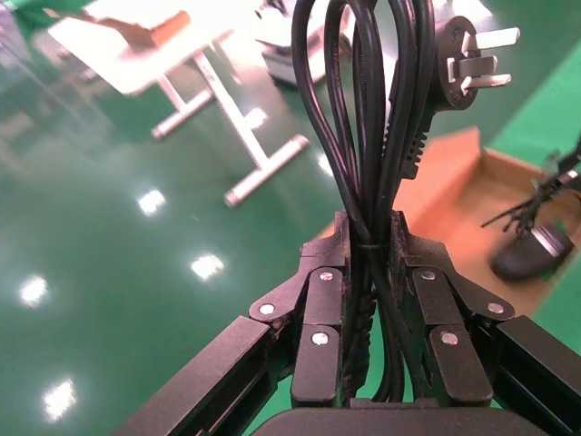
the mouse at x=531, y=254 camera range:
47.3 cm
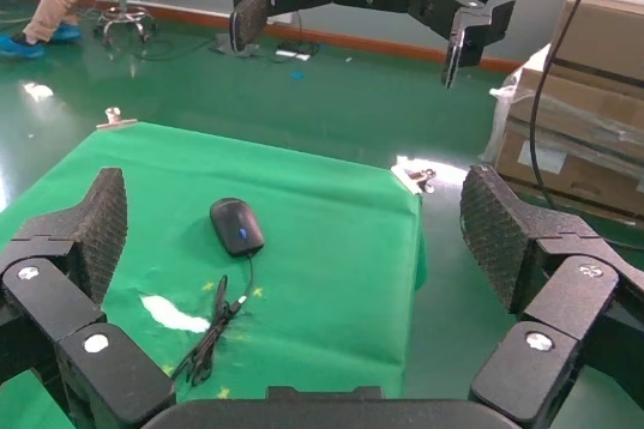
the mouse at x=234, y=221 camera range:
73.0 cm
